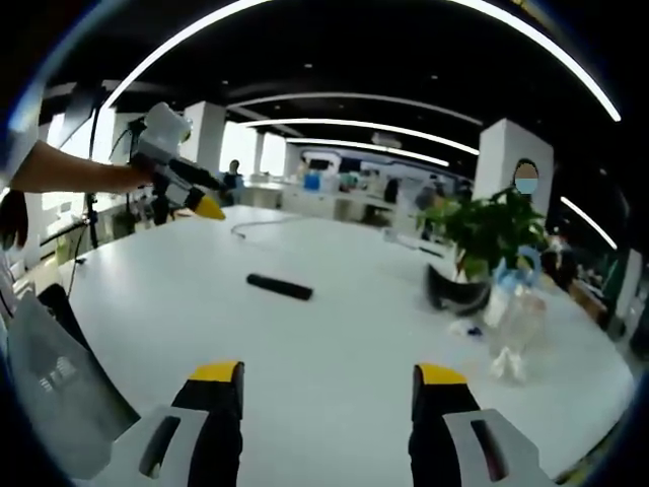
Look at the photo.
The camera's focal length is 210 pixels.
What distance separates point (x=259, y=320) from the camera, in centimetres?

34.3

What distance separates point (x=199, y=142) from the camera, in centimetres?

313.3

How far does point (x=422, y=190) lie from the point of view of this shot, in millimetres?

3113

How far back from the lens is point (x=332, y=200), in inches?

109.6

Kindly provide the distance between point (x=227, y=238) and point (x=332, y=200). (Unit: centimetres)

225.4

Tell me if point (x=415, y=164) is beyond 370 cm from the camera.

Yes.

